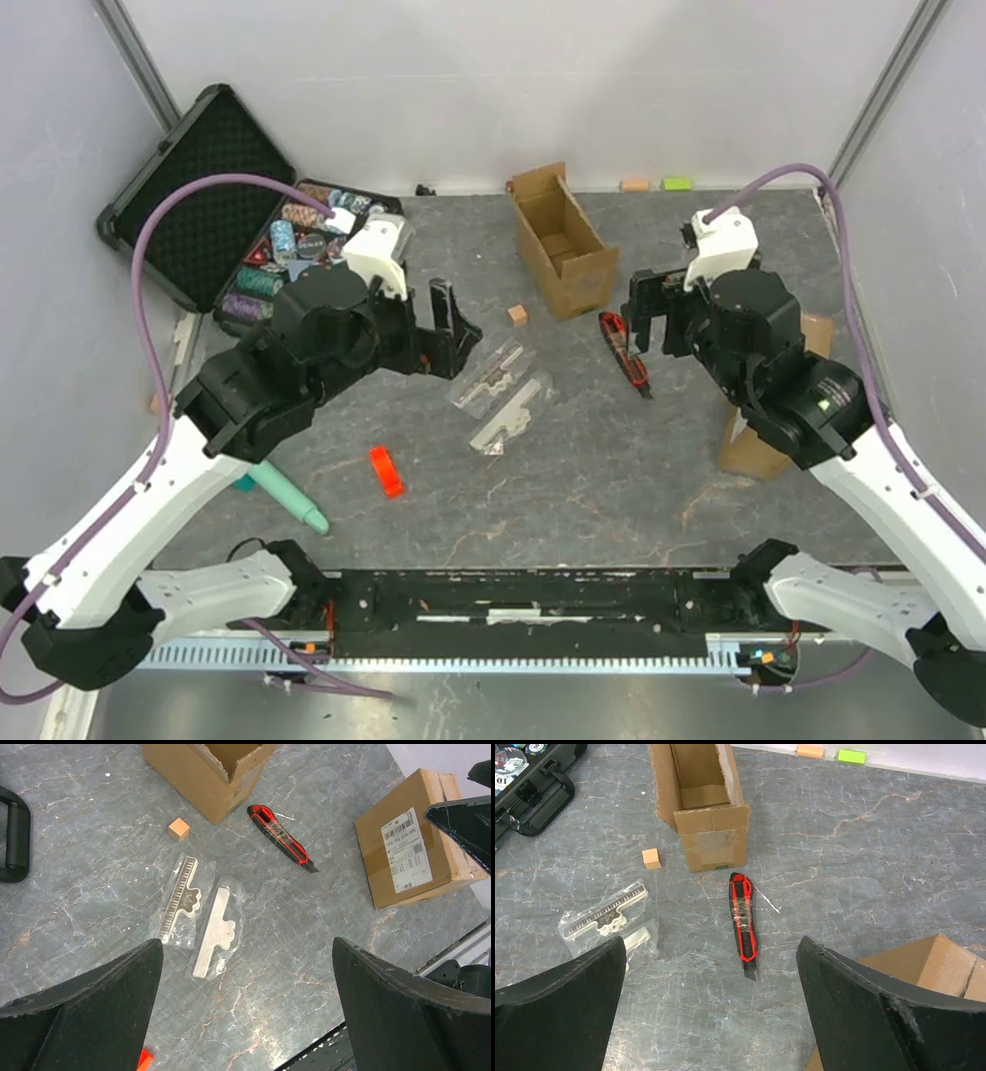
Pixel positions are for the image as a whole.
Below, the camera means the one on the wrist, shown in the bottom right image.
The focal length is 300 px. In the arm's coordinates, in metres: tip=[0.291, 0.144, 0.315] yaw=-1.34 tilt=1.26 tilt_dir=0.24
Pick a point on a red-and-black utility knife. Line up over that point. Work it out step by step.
Red-and-black utility knife: at (742, 926)
Where the gripper would land: (723, 994)
Offset right in the image ≈ 0.031 m
Offset up in the image ≈ 0.096 m
Image right, in the arm's axes = (cos(yaw), sin(yaw)) = (cos(-1.34), sin(-1.34)) = (0.229, -0.973)
Image up, in the arm's axes = (-sin(yaw), cos(yaw)) = (0.973, 0.229)
Move = offset right * image right + offset up * image up = 0.031 * (0.229, -0.973) + 0.096 * (0.973, 0.229) = (0.101, -0.008) m
Goal = tip + move = (0.291, 0.144) + (0.101, -0.008) = (0.392, 0.136) m
Distance to move = sqrt(0.101^2 + (-0.008)^2) = 0.101 m
Already lined up (within 0.02 m)? 0.101 >= 0.02, so no
